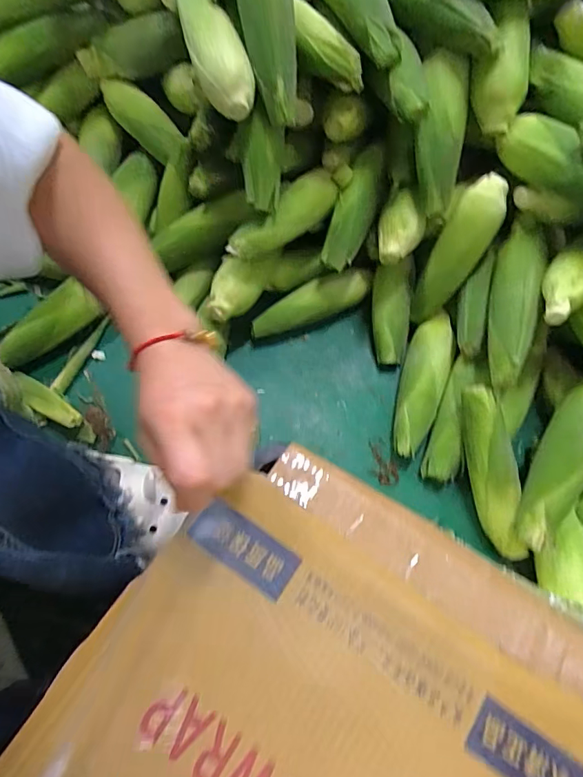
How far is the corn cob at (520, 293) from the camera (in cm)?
59.9
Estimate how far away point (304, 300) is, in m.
0.702
